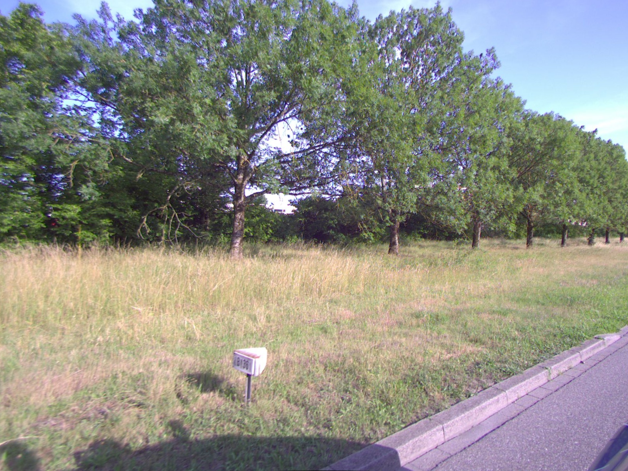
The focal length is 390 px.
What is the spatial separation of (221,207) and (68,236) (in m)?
10.9

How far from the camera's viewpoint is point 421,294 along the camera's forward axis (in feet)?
29.6

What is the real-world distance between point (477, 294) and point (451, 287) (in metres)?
1.29

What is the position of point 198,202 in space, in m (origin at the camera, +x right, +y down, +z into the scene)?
(-6.85, -1.90, 23.31)

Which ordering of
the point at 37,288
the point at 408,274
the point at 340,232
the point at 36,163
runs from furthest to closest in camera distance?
the point at 340,232 > the point at 36,163 > the point at 408,274 > the point at 37,288

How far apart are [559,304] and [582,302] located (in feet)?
1.91

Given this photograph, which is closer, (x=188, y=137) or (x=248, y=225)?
(x=188, y=137)

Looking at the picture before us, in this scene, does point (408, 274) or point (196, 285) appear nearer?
point (196, 285)

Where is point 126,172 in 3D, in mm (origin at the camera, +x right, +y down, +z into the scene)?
(-7567, -2442, 15904)

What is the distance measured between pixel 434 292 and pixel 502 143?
16987 millimetres

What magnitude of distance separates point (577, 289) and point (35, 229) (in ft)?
65.0

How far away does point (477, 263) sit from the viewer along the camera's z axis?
15277mm

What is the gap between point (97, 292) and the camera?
719 cm

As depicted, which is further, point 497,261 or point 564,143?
point 564,143

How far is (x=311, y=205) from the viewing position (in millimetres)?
27369

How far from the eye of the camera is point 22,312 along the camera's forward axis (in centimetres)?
629

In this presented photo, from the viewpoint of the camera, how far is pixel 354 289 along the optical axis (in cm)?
963

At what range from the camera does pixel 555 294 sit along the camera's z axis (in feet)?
30.7

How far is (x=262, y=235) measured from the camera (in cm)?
2449

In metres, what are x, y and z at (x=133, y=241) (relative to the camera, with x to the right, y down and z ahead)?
(-8.44, 0.25, 18.43)

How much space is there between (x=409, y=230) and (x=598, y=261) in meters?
15.9

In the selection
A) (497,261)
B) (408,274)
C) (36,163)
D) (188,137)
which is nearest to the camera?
(188,137)

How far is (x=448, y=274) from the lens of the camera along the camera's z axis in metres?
12.4
